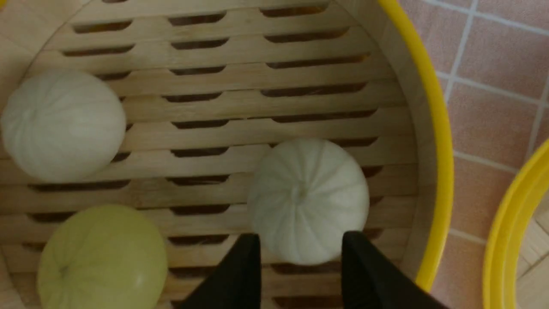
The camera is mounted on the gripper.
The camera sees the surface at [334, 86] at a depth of 19.6 cm.
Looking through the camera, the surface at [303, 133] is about 19.1 cm away.
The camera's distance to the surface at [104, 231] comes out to 16.4 cm.
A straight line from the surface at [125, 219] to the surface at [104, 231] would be 1.0 cm long.
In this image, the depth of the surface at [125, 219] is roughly 17.2 cm.
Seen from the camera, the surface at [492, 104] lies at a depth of 21.0 cm.
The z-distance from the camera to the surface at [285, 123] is 19.4 cm.
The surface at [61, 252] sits 16.0 cm from the camera.
